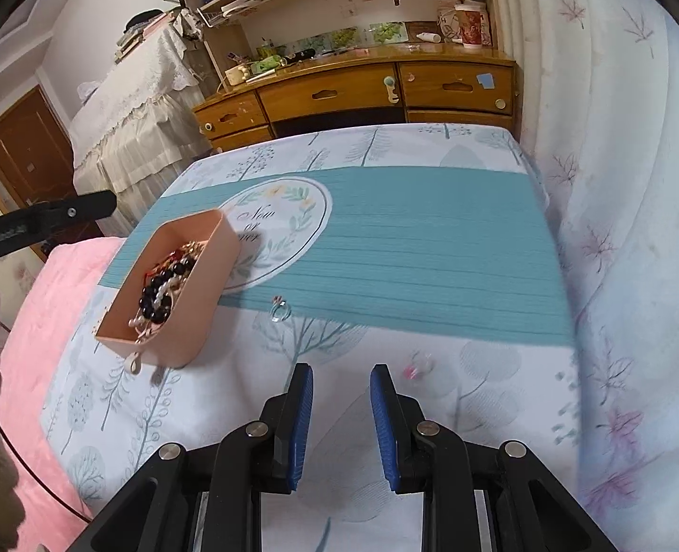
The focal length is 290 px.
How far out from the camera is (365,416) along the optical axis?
0.680 ft

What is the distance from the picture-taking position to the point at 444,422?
184mm

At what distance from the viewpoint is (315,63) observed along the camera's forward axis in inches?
39.23

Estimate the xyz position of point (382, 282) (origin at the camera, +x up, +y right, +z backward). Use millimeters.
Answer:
(-6, 42, -286)

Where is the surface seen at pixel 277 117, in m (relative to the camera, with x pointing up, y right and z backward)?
(0.704, -0.269, -1.139)

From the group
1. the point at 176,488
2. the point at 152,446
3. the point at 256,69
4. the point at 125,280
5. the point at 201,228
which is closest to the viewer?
the point at 176,488

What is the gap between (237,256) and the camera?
0.370 meters

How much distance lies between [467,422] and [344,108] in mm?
1155

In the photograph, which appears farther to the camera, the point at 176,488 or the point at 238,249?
the point at 238,249

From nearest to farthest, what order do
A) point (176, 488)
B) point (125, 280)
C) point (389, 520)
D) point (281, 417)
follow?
1. point (176, 488)
2. point (281, 417)
3. point (389, 520)
4. point (125, 280)

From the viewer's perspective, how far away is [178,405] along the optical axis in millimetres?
246

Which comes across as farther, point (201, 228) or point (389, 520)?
point (201, 228)

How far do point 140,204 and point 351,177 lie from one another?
2040 millimetres

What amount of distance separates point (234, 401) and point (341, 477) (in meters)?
0.123

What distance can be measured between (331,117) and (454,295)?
1.073 m

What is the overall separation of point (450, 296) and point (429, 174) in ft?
0.700

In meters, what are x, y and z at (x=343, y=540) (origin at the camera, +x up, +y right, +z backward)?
(-0.182, 0.003, -0.141)

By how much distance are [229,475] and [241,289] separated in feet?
0.955

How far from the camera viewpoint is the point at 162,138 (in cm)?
131.1

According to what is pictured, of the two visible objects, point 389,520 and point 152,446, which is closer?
point 389,520

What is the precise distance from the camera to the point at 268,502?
17.0cm

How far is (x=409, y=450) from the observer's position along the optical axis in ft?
0.230

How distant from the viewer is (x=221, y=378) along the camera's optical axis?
0.260m
